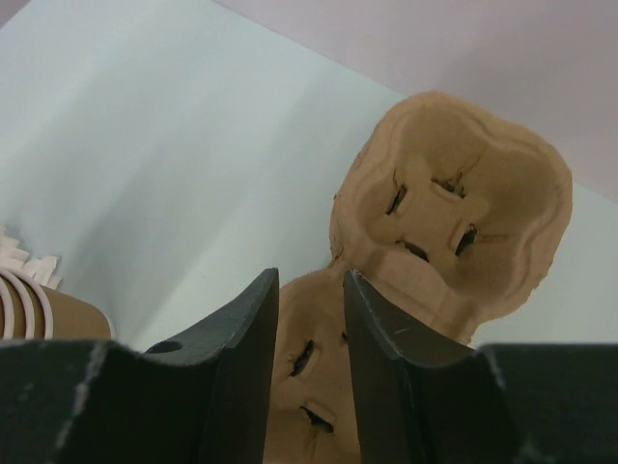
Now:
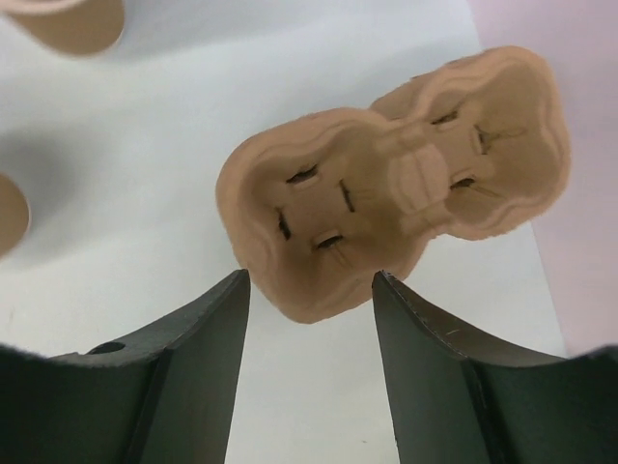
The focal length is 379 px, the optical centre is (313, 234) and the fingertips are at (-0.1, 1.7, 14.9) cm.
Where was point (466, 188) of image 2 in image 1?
[473, 245]
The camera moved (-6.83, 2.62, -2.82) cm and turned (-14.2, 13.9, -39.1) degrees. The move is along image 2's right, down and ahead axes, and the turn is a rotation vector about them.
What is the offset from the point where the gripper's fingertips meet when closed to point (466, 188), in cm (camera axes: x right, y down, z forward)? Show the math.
Match in image 1: (473, 245)
Lens distortion: small
Corrected for the turn = (473, 245) rotated by (14.2, -13.9, 39.1) degrees = (369, 222)
Disparity in x = 369 - 466 = -97 px
Pixels from centre = 369 - 313 = 56 px
Depth = (focal length * move right - pixels from centre * move ahead) / disparity = (379 * (-6.83) - 56 * (-2.82)) / (-97) = (-2588.57 - (-157.92)) / (-97) = -2430.65 / (-97) = 25.1 cm
Right of the camera = (x - centre x) * depth / focal length = (466 - 313) * 25.1 / 379 = 10.1 cm
Down from the camera = (y - centre y) * depth / focal length = (188 - 234) * 25.1 / 379 = -3.0 cm
Offset = (right, down, depth) - fingertips = (10.1, -3.0, 25.1) - (-0.1, 1.7, 14.9) = (10.2, -4.7, 10.2) cm
Between the fingers? no
